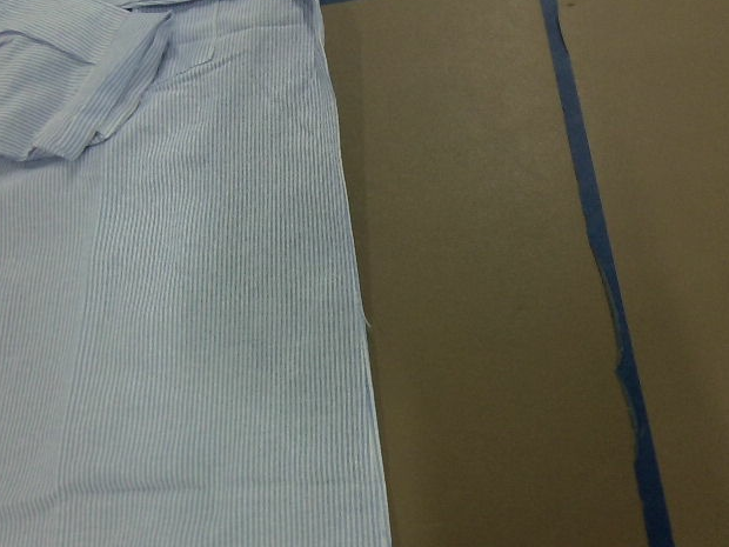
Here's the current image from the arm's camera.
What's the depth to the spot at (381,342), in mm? 271 mm
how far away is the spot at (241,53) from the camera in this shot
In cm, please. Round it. 35 cm
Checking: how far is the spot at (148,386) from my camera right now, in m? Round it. 0.28 m
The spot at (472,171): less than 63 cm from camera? yep
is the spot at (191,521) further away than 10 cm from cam yep
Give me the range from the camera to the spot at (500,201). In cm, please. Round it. 29 cm
